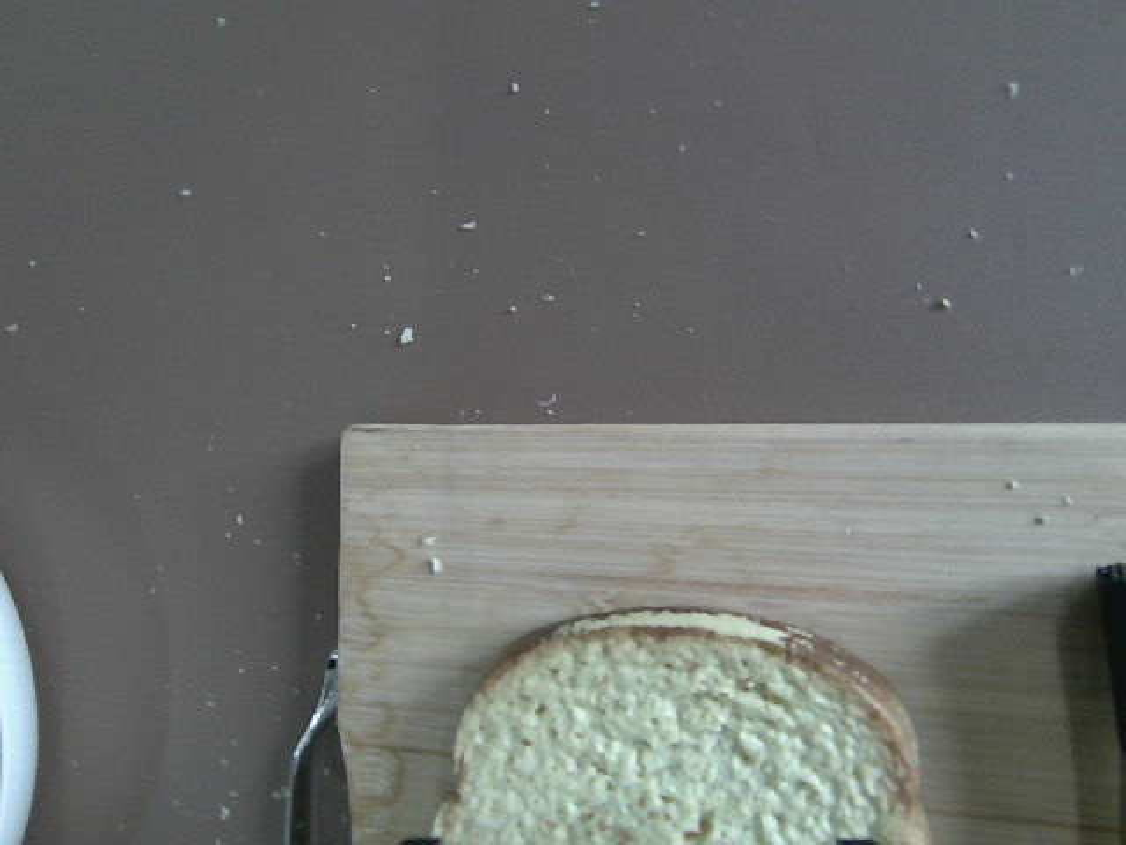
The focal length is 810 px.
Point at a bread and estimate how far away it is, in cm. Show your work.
Pixel: (665, 726)
Edges: (460, 727), (910, 727)
Apparent span = 910 - 460 = 450 px
Physical span ≈ 10.0 cm
Depth = focal length × physical span / apparent span = 810 × 10.0 / 450 = 18.0 cm
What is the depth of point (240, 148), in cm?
25.5
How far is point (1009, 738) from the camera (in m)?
0.182
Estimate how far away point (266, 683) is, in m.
0.246
